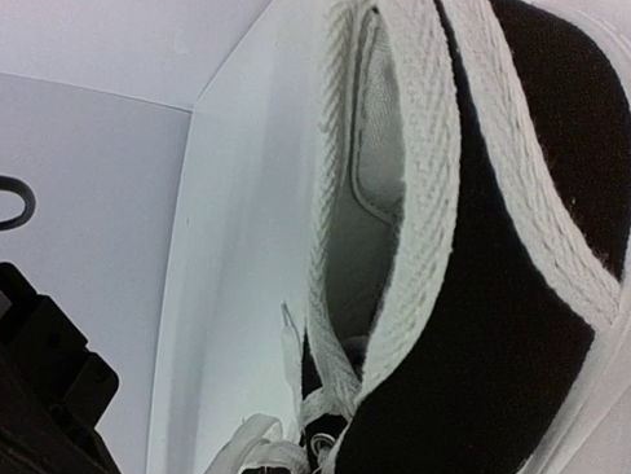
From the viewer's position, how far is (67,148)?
0.56m

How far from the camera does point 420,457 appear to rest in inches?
2.60

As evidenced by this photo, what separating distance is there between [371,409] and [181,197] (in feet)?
1.83

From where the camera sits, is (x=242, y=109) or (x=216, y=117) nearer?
(x=242, y=109)

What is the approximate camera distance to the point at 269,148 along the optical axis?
1.079 feet

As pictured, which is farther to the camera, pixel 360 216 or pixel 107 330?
pixel 107 330

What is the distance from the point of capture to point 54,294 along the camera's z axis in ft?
1.73

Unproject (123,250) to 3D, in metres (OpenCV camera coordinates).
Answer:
(-0.270, 0.018, 0.586)

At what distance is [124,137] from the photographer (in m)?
0.61

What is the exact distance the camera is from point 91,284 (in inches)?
21.90

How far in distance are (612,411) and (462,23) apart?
98 mm

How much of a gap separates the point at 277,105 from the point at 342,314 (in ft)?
0.85

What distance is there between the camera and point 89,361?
0.481 ft

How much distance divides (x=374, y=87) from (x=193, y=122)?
1.933ft

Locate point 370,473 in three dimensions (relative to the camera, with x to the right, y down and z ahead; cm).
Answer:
(1.1, 4.2, 7.2)

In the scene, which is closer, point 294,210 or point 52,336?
point 52,336

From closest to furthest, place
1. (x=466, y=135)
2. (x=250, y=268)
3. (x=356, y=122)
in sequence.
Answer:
(x=466, y=135), (x=356, y=122), (x=250, y=268)

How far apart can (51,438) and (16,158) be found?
1.928 feet

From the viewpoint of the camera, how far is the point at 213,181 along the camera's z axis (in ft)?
1.49

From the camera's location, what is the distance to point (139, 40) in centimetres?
48.2

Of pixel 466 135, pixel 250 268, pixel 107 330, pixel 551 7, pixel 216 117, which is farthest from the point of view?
pixel 107 330

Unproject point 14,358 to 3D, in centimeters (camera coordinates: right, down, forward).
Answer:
(-10.3, 4.1, 12.5)

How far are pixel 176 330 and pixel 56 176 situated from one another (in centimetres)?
29.0
